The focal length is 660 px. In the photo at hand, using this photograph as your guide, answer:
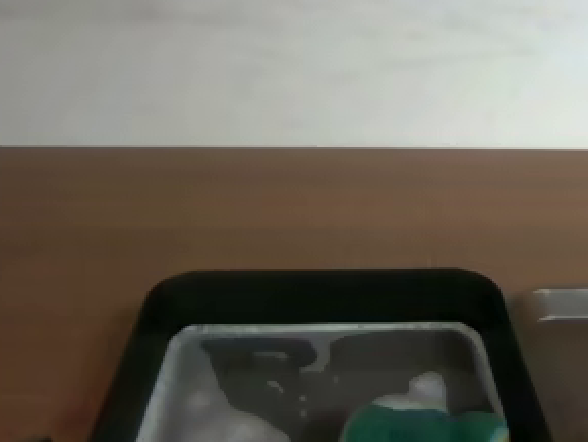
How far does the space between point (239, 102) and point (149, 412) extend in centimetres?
34.9

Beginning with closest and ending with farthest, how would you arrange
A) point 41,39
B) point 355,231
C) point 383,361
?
point 383,361
point 355,231
point 41,39

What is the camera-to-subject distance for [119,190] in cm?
55.9

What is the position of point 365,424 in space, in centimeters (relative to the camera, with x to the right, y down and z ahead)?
(3.1, 8.6, 27.7)

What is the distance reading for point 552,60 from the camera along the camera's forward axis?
57.3cm

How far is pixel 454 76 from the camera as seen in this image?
1.927 feet

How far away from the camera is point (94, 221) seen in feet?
1.69

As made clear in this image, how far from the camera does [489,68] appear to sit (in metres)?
0.58

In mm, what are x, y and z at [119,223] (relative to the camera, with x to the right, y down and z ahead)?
(-126, 2, 511)

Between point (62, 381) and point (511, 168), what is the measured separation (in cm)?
39.9

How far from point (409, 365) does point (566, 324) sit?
0.345 feet

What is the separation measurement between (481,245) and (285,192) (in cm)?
16.8

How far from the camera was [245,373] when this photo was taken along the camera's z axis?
352 mm

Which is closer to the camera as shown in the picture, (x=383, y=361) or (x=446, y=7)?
(x=383, y=361)

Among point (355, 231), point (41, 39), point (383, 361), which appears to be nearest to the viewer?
point (383, 361)

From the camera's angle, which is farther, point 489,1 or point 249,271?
point 489,1

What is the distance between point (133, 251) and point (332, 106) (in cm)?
23.5

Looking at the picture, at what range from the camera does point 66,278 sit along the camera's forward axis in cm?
45.1

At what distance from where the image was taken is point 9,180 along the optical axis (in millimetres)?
582

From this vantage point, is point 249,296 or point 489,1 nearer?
point 249,296

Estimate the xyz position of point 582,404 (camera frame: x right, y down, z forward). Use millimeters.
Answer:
(148, 94, 318)

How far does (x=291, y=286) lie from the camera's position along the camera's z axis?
0.38 meters

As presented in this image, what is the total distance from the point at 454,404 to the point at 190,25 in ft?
1.33
